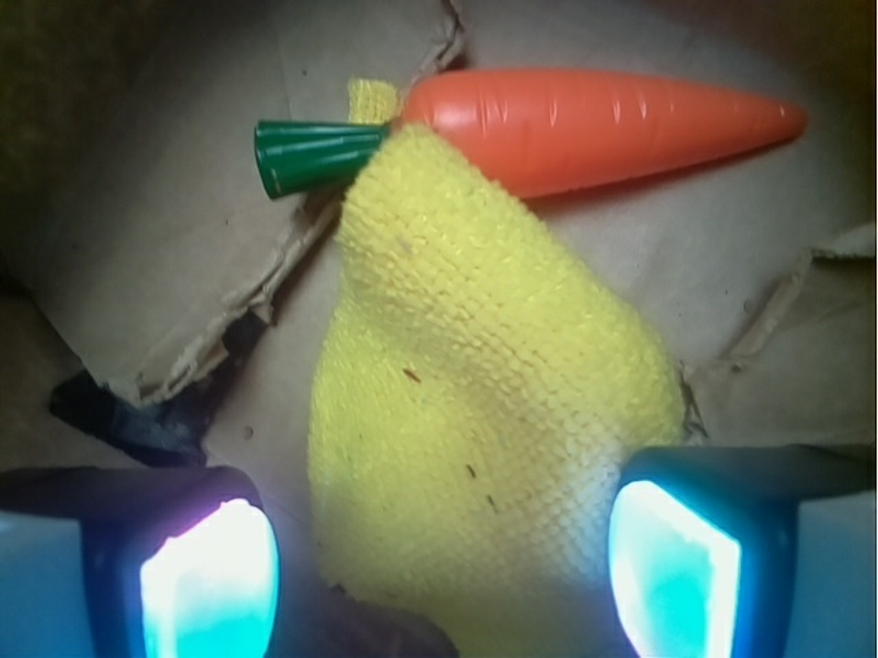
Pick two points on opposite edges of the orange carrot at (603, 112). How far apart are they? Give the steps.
Actual size ≈ 2.6 cm
Edge pixels: (602, 71), (606, 186)
Size in the image = √((606 - 602)² + (186 - 71)²) = 115 px
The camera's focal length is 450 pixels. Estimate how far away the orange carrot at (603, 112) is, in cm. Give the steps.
Distance from the camera = focal length · actual size / size in the image = 450 · 2.6 / 115 = 10.2 cm
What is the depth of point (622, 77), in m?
0.101
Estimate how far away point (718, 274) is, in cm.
10.8
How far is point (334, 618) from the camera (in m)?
0.114
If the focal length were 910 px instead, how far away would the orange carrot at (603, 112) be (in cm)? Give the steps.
Distance from the camera = focal length · actual size / size in the image = 910 · 2.6 / 115 = 20.6 cm
